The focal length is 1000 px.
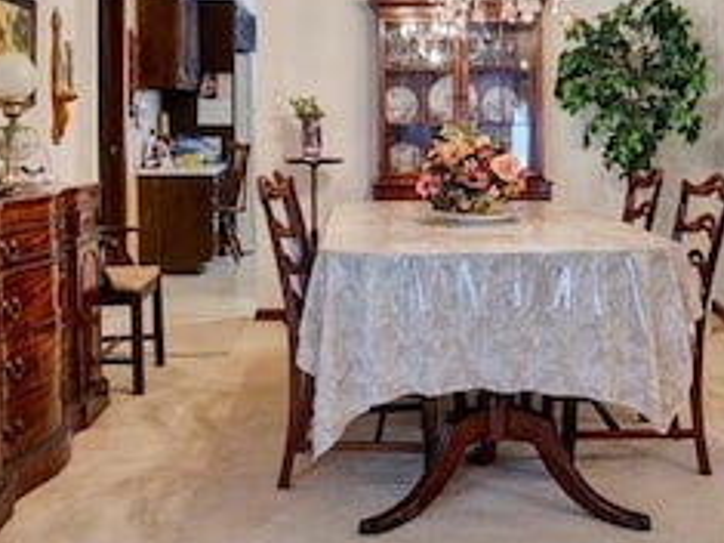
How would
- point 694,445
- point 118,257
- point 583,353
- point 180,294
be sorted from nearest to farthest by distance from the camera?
point 583,353 < point 694,445 < point 118,257 < point 180,294

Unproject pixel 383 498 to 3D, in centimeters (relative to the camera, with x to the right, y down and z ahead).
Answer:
(7, 71, 334)

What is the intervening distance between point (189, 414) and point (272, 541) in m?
1.32

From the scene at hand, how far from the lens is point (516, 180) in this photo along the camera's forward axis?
3.75 metres

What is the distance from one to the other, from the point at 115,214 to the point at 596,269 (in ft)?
15.0

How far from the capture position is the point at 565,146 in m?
5.96

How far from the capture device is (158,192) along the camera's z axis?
774 centimetres

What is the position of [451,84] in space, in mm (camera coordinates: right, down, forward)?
(536, -1117, 5837)

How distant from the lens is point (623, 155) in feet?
17.9

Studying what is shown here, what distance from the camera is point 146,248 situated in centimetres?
777

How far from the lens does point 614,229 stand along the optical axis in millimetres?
3517

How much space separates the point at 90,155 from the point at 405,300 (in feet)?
11.8

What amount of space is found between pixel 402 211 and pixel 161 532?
178 centimetres

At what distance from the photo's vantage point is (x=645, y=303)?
2985mm

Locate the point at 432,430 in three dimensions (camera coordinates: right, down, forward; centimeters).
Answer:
(24, 51, 339)

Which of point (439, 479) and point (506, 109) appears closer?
point (439, 479)

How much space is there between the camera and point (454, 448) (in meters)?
3.19

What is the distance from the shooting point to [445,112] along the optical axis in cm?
587

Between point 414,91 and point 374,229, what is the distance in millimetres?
2482

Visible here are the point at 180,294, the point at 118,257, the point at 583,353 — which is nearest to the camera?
the point at 583,353

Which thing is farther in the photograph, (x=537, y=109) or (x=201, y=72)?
(x=201, y=72)

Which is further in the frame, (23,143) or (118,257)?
(118,257)

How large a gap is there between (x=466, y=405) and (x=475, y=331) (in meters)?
0.70
